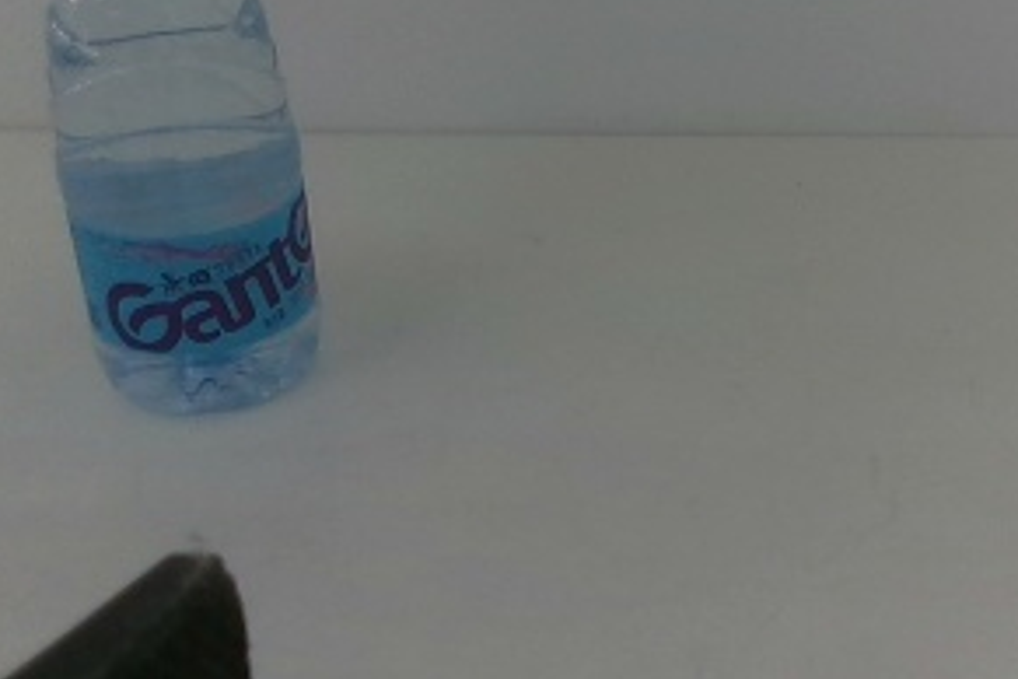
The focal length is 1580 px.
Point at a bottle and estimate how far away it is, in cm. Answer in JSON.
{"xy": [173, 117], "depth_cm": 42.1}
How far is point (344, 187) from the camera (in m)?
0.605
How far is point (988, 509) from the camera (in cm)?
42.4
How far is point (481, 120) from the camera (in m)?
0.646
